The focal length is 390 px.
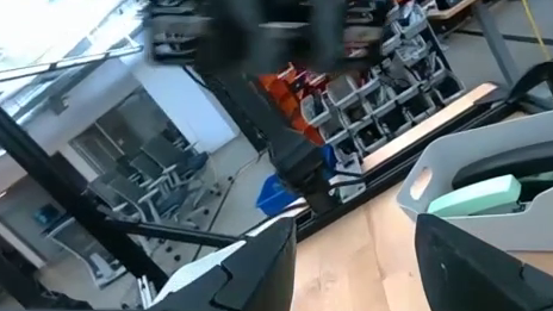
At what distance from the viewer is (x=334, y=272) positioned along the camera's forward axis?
561 mm

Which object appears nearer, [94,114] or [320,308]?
[320,308]

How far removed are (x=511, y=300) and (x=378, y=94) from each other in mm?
2282

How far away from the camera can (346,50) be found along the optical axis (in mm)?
309

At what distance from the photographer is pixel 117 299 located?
3.33m

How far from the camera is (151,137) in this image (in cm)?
504.9

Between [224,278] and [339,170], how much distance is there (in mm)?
697

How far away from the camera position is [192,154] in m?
5.13

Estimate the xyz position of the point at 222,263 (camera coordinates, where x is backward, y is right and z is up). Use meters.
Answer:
(-0.076, -0.010, -0.021)

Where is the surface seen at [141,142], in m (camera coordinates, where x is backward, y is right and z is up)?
(-5.042, -1.674, 0.162)

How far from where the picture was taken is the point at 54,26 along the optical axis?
4.47m

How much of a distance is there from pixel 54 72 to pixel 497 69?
15.073 ft

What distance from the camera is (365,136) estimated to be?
2366 mm

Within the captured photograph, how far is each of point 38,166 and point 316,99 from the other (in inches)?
72.95

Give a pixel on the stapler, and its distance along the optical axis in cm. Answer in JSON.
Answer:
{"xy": [477, 196], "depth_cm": 40.7}

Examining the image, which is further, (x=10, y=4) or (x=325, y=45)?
(x=10, y=4)

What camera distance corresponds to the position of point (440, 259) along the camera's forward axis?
0.09 m

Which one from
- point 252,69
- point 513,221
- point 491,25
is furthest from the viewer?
point 491,25
